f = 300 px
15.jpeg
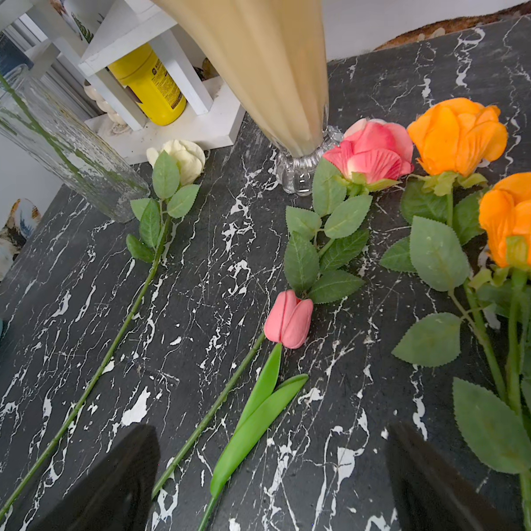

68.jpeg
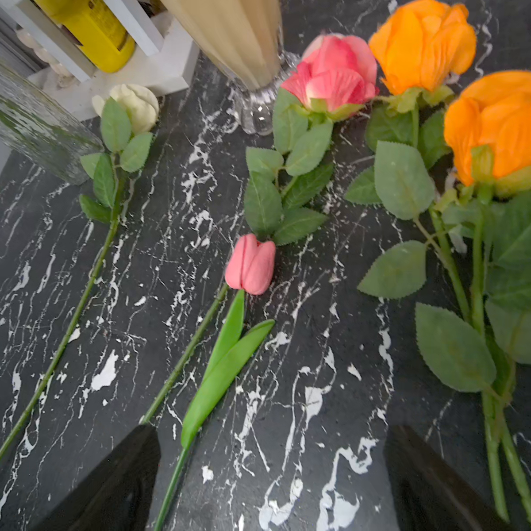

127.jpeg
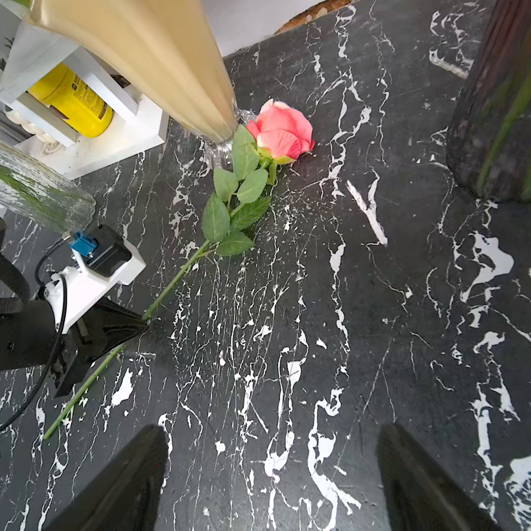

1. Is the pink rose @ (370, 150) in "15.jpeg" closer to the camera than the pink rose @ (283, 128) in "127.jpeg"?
yes
